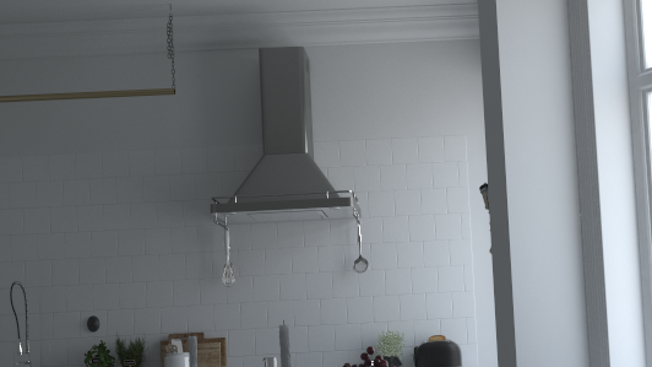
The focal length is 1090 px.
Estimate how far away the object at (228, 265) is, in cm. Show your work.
Edge pixels: (226, 223), (226, 286)
Real size ≈ 39.5 cm
Apparent size = 286 - 223 = 63 px
Distance from the camera = focal length * real size / apparent size = 1090 * 39.5 / 63 = 683.4 cm
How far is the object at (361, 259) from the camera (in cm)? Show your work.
Edge pixels: (359, 223), (354, 271)
Real size ≈ 30.2 cm
Apparent size = sqrt((359 - 354)^2 + (271 - 223)^2) = 48 px
Distance from the camera = focal length * real size / apparent size = 1090 * 30.2 / 48 = 685.8 cm
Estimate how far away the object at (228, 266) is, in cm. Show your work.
Edge pixels: (226, 225), (226, 287)
Real size ≈ 38.0 cm
Apparent size = 287 - 225 = 62 px
Distance from the camera = focal length * real size / apparent size = 1090 * 38.0 / 62 = 668.1 cm
